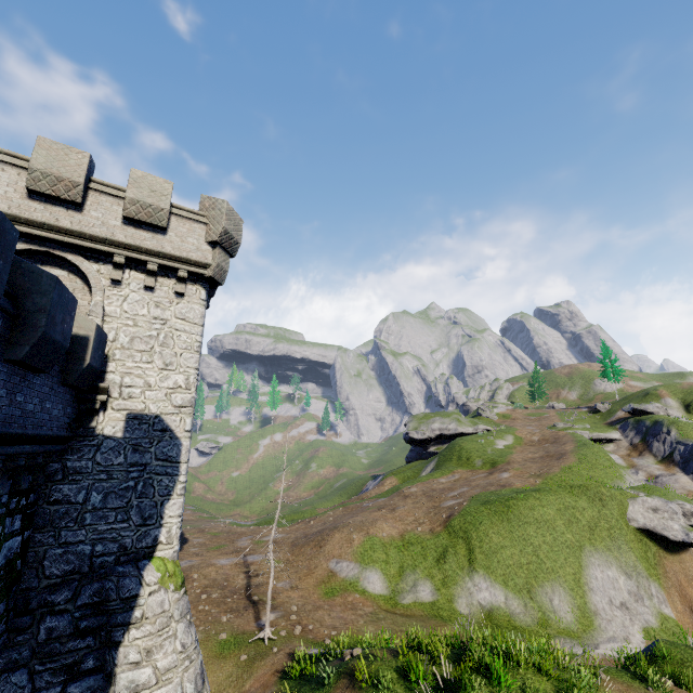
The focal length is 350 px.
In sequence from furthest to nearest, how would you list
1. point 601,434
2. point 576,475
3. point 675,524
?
point 601,434, point 576,475, point 675,524

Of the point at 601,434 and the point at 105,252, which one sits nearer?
the point at 105,252

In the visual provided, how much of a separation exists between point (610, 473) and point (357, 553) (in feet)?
77.7

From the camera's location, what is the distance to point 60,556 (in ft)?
31.7

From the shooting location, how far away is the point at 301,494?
7712 cm

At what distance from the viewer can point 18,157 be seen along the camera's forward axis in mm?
10891

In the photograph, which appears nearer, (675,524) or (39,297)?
(39,297)

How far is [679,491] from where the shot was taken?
29688 millimetres

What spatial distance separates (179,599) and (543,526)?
71.8ft

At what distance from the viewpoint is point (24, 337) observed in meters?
6.58

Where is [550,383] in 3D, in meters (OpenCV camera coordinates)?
(46.68, 8.54, 79.25)

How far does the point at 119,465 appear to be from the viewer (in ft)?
35.6

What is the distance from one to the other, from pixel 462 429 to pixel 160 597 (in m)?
47.0

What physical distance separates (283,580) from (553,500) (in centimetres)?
1871

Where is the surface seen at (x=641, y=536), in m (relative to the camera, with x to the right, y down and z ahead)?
(18.56, 11.95, 21.80)

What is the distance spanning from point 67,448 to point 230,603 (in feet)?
44.6

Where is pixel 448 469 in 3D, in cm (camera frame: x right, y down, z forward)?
(1108, 1331, 3753)

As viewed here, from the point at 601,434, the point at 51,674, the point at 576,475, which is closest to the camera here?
the point at 51,674

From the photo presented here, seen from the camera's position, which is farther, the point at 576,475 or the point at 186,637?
the point at 576,475

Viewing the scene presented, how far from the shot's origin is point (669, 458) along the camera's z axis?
35.5 m

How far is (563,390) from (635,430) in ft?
115

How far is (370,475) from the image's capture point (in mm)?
67875

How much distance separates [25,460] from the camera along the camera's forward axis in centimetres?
841
